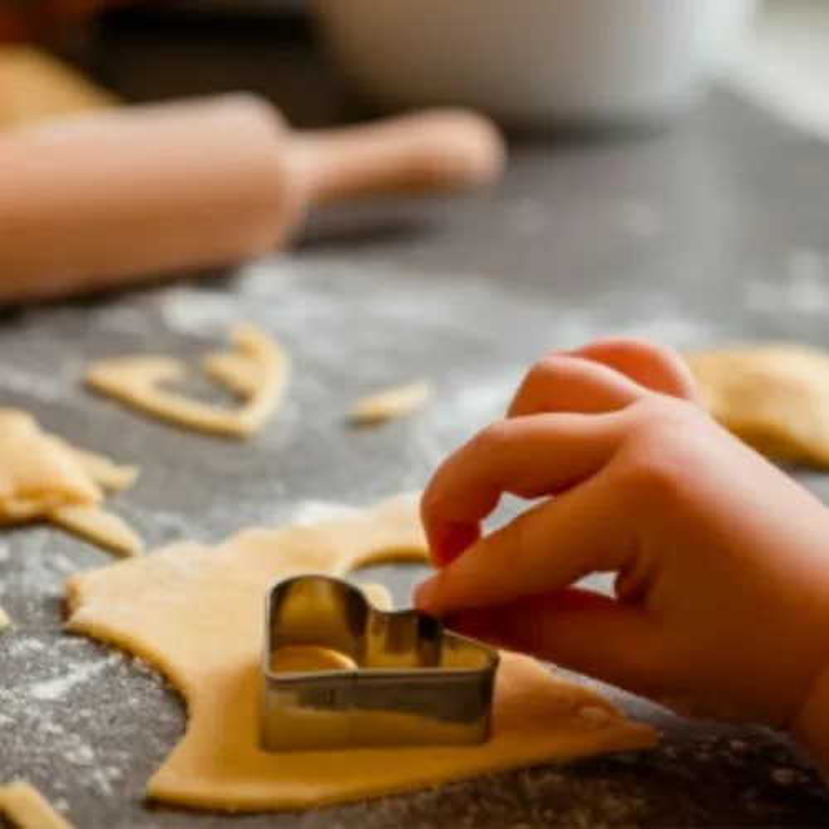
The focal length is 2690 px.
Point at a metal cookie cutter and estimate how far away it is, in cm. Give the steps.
Position in the image: (380, 678)
Edges: (264, 649), (491, 703)
Size in pixels = sqrt((491 - 264)^2 + (703 - 649)^2) = 233 px
True size ≈ 4.8 cm
Distance = focal length * true size / size in pixels = 2690 * 4.8 / 233 = 55.4 cm
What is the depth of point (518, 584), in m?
0.552
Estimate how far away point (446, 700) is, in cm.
55.1
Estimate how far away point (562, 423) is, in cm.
55.4
